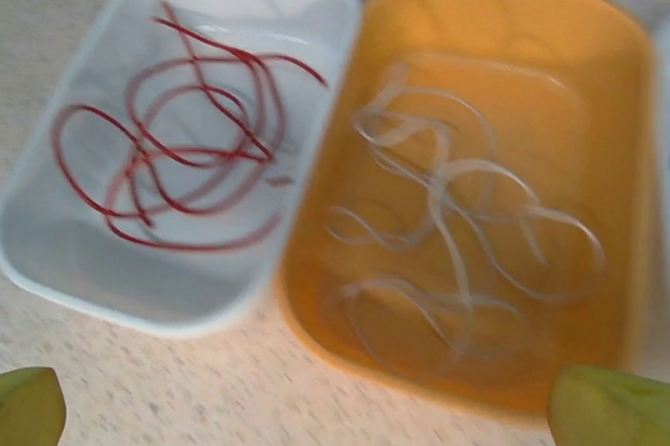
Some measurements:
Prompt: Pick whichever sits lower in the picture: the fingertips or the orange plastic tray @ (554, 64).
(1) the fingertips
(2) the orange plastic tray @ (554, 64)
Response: 1

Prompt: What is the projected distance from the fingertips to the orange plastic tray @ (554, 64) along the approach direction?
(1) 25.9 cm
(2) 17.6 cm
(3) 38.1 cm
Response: 1

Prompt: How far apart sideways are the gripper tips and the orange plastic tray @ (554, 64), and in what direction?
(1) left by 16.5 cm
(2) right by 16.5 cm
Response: 2

